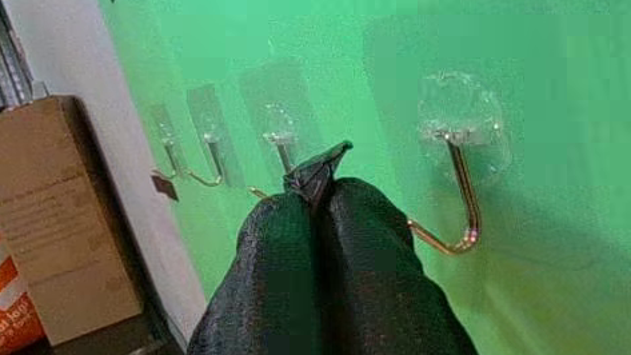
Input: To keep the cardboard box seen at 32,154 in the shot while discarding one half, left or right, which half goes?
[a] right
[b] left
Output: [a]
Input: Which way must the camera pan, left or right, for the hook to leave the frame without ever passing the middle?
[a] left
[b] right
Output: [a]
